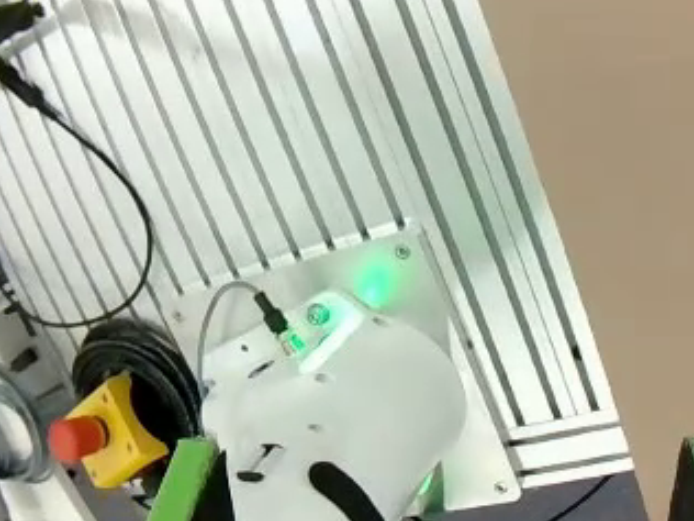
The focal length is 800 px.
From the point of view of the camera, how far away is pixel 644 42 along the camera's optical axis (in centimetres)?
33.3

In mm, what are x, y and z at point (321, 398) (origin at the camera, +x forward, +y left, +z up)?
(501, 17, -87)

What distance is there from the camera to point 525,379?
577 mm

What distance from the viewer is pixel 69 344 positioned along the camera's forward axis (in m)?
0.73

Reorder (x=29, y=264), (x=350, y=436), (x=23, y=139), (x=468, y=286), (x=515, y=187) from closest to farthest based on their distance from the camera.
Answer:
(x=350, y=436) → (x=515, y=187) → (x=468, y=286) → (x=23, y=139) → (x=29, y=264)

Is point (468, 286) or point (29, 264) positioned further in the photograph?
point (29, 264)

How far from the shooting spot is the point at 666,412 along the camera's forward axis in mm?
399

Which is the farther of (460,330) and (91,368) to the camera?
(91,368)

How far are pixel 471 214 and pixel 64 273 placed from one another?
1.254ft

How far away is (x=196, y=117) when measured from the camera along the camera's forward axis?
1.932ft

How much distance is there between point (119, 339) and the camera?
683 mm

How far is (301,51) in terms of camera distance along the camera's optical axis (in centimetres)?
53.9

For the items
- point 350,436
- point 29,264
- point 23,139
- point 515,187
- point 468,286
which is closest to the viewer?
point 350,436

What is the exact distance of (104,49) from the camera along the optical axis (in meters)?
0.60

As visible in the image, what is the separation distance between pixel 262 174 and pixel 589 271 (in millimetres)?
282

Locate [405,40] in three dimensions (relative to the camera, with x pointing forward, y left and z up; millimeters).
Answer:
(511, -37, 145)

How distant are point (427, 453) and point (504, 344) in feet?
0.33

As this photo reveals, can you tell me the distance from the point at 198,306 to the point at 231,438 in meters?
0.14

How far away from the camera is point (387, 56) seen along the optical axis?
0.52 m

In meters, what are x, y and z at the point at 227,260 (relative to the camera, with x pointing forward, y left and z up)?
(0.629, 0.095, 0.000)

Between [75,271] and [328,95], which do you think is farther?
[75,271]

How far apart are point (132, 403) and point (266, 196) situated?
0.755 ft

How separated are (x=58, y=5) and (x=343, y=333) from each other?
1.147ft
